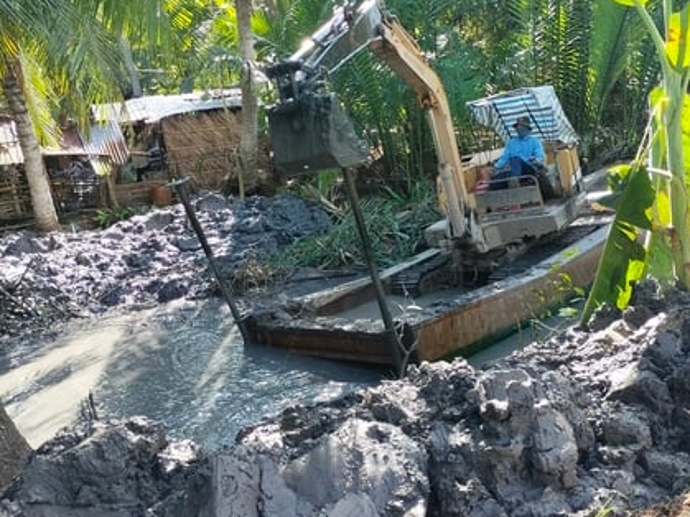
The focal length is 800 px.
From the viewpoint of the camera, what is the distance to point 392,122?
1450 cm

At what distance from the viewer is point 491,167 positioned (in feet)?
32.8

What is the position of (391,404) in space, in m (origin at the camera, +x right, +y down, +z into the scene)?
(0.22, 0.68, 3.76)

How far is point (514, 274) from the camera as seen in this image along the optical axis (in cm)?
868

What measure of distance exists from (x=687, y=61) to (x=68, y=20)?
6.40 meters

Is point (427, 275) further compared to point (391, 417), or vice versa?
point (427, 275)

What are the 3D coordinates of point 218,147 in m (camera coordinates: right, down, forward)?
(-3.11, -2.76, 20.01)

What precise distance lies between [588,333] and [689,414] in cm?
131

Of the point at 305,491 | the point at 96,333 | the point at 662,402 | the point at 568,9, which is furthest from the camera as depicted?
the point at 568,9

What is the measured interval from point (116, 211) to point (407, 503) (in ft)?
51.9

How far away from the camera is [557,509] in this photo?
118 inches

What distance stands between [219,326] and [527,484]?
23.2 feet

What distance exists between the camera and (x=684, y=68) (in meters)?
4.01

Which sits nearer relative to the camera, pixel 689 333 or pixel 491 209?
pixel 689 333

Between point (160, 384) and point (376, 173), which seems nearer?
point (160, 384)

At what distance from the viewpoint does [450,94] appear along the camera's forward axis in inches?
542

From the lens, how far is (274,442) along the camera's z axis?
3686 millimetres

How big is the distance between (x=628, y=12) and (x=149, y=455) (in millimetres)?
11519

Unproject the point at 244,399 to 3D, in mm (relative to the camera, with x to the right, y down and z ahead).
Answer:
(-878, 1243, 7246)

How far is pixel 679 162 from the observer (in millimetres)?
4172

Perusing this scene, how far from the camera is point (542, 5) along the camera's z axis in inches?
544

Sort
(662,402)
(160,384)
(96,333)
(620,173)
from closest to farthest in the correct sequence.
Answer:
1. (662,402)
2. (620,173)
3. (160,384)
4. (96,333)

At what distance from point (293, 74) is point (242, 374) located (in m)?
3.68
